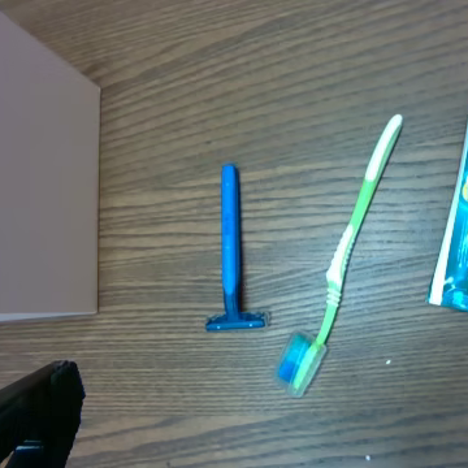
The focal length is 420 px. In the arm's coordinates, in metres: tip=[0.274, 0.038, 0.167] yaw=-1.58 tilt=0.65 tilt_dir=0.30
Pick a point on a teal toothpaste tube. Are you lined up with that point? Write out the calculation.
Teal toothpaste tube: pixel (459, 286)
Spot straight below the gripper: (340, 338)
Offset right in the image ≈ 0.070 m
Offset up in the image ≈ 0.031 m
Image right, in the arm's axes = (cos(yaw), sin(yaw)) = (cos(-1.58), sin(-1.58)) = (-0.009, -1.000)
Image up, in the arm's axes = (-sin(yaw), cos(yaw)) = (1.000, -0.009)
Move = offset right × image right + offset up × image up = 0.070 × (-0.009, -1.000) + 0.031 × (1.000, -0.009) = (0.030, -0.070) m
Target = tip + move = (0.274, 0.038) + (0.030, -0.070) = (0.304, -0.032) m
Length of the move = √(0.030² + (-0.070)²) = 0.076 m
Lined up (within 0.02 m)? 0.076 ≥ 0.02, so no
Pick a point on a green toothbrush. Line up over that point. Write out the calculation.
Green toothbrush: pixel (303, 355)
Spot straight below the gripper: (340, 338)
Offset right in the image ≈ -0.022 m
Offset up in the image ≈ -0.010 m
Image right, in the arm's axes = (cos(yaw), sin(yaw)) = (cos(-1.58), sin(-1.58)) = (-0.009, -1.000)
Image up, in the arm's axes = (-sin(yaw), cos(yaw)) = (1.000, -0.009)
Move = offset right × image right + offset up × image up = -0.022 × (-0.009, -1.000) + (-0.010) × (1.000, -0.009) = (-0.010, 0.022) m
Target = tip + move = (0.274, 0.038) + (-0.010, 0.022) = (0.264, 0.060) m
Length of the move = √((-0.010)² + 0.022²) = 0.024 m
Lined up to begin with (within 0.02 m)? 0.024 ≥ 0.02, so no
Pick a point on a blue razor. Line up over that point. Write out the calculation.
Blue razor: pixel (237, 320)
Spot straight below the gripper: (340, 338)
Offset right in the image ≈ -0.066 m
Offset up in the image ≈ 0.010 m
Image right, in the arm's axes = (cos(yaw), sin(yaw)) = (cos(-1.58), sin(-1.58)) = (-0.009, -1.000)
Image up, in the arm's axes = (-sin(yaw), cos(yaw)) = (1.000, -0.009)
Move = offset right × image right + offset up × image up = -0.066 × (-0.009, -1.000) + 0.010 × (1.000, -0.009) = (0.011, 0.066) m
Target = tip + move = (0.274, 0.038) + (0.011, 0.066) = (0.285, 0.104) m
Length of the move = √(0.011² + 0.066²) = 0.067 m
Lined up to begin with (within 0.02 m)? 0.067 ≥ 0.02, so no
